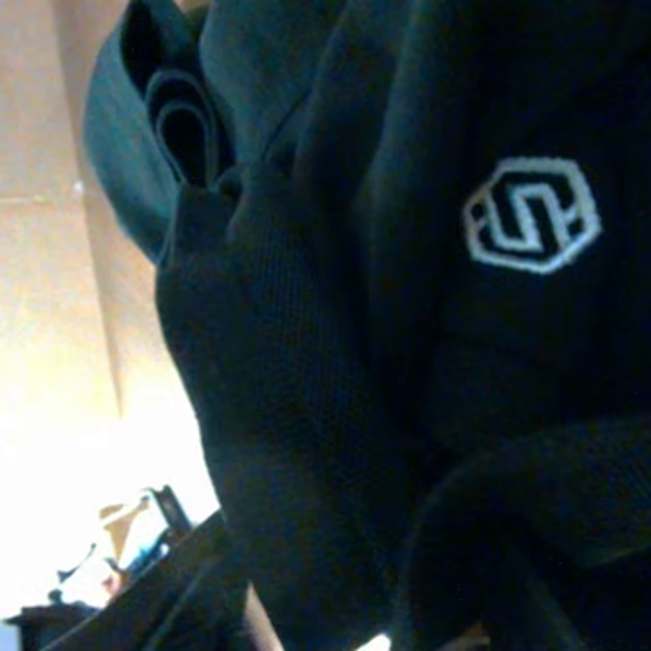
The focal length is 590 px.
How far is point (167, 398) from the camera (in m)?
0.557
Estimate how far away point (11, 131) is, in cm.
80.9
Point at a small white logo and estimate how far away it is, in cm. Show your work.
Position in the image: (532, 210)
Endpoints: (463, 216), (597, 216)
Size in pixels = 597 - 463 = 134 px
Actual size ≈ 2.0 cm
Depth = focal length · actual size / size in pixels = 590 · 2.0 / 134 = 8.8 cm
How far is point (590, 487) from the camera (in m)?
0.081
